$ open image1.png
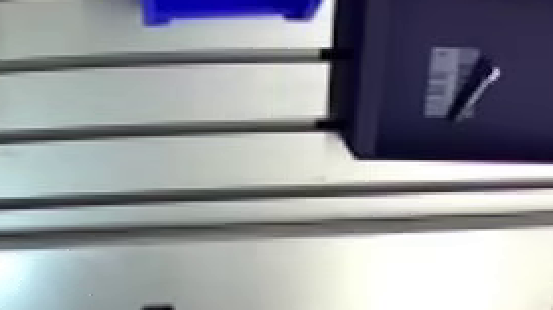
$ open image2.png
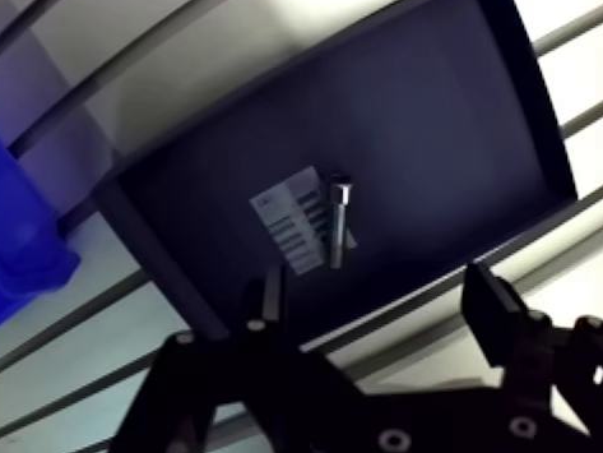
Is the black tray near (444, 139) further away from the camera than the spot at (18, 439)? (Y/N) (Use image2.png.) N
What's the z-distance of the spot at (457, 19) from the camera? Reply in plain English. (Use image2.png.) The estimated depth of the spot at (457, 19) from the camera is 8 in.
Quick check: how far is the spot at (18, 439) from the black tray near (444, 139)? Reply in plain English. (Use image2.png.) The black tray near (444, 139) lies at a distance from the spot at (18, 439) of about 15 in.
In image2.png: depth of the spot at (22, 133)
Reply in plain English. The photo places the spot at (22, 133) at a depth of 9 in.
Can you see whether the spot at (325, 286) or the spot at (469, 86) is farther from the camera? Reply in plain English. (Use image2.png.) Between the spot at (325, 286) and the spot at (469, 86), the one lying at greater depth is the spot at (325, 286).
